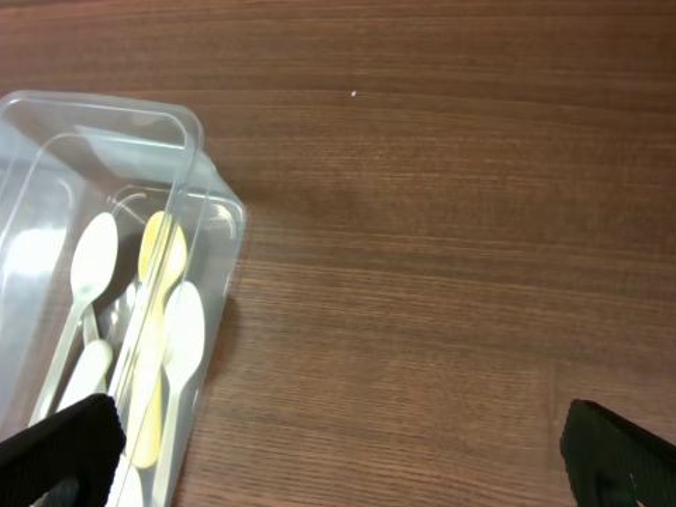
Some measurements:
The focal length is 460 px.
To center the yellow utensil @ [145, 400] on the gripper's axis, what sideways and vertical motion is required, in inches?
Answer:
left 4.8, down 5.0
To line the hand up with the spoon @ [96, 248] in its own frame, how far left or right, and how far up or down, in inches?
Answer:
left 6.4, down 2.1
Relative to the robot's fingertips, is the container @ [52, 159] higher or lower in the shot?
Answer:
higher
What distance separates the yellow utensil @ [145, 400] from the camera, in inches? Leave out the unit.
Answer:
11.0
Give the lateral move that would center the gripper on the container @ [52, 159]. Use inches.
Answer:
left 7.3
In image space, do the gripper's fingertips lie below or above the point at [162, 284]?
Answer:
below
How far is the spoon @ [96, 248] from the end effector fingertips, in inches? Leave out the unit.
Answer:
10.5
